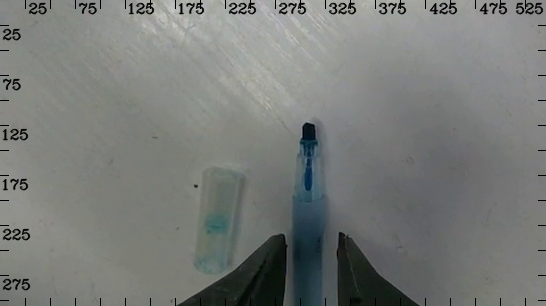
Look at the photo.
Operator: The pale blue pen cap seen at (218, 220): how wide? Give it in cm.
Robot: 1.5
